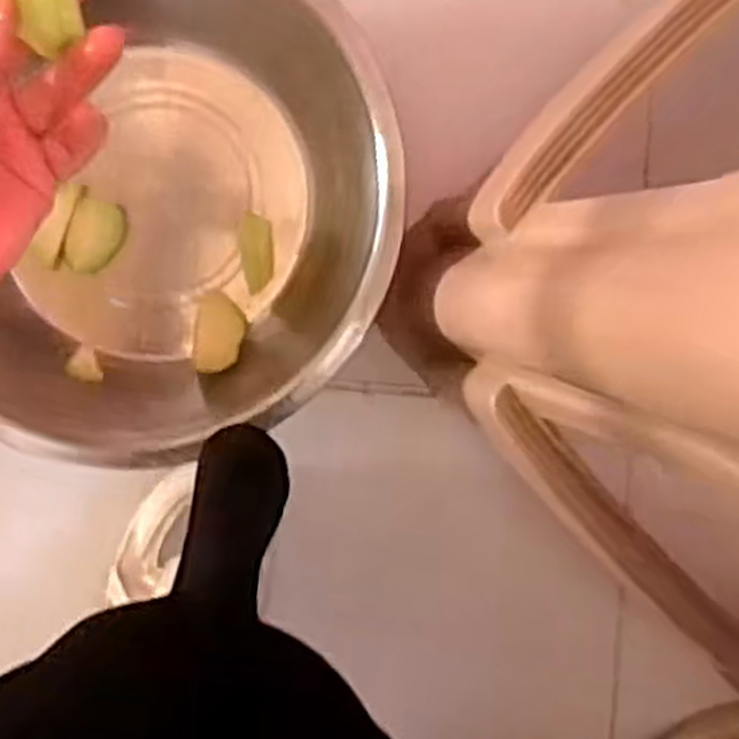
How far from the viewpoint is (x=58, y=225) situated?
63.5 cm

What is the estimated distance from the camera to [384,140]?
54.2 cm

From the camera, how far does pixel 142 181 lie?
0.814 m

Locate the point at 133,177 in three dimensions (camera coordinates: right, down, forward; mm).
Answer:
(-202, -164, 811)

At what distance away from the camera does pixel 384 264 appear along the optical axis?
0.552m

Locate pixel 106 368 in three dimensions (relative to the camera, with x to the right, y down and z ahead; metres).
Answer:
(-0.179, -0.002, 0.654)

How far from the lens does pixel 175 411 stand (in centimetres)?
65.9

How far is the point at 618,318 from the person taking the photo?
0.351m

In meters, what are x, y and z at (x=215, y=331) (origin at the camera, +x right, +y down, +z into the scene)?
(-0.104, -0.026, 0.647)

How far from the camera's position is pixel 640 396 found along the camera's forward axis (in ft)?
1.137

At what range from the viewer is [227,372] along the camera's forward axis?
25.17 inches

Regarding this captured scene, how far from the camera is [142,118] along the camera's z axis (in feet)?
2.599
